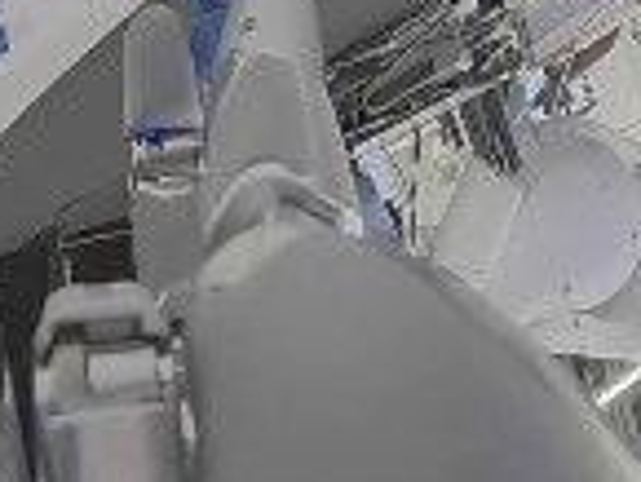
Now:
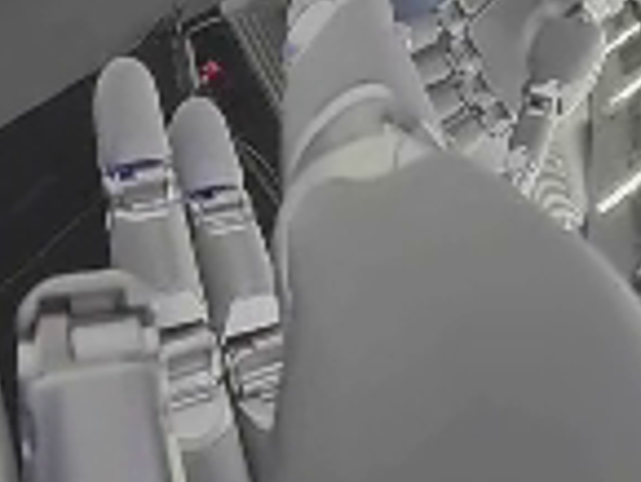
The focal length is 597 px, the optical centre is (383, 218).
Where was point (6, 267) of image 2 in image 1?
out of view
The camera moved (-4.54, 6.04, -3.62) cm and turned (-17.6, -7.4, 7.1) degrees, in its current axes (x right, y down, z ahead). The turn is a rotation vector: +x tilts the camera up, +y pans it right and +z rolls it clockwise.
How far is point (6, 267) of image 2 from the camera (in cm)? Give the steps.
Match in image 1: out of view, so can't triangulate
Estimated depth ≈ 82.0 cm
